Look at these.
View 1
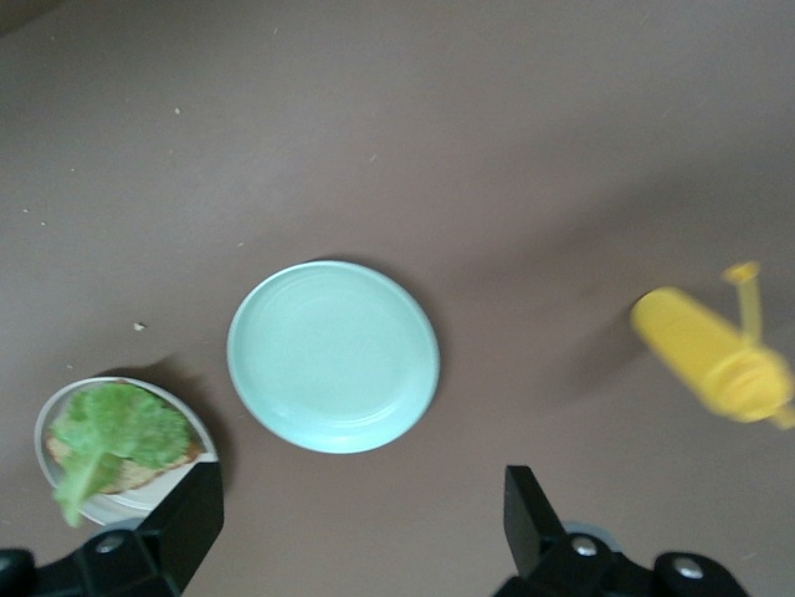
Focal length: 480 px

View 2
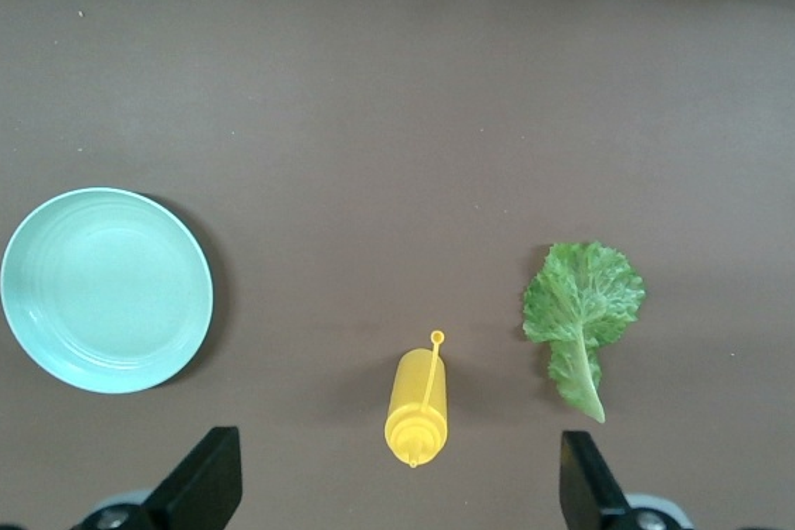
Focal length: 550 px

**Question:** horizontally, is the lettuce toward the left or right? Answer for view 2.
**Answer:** right

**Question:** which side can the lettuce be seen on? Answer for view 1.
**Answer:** left

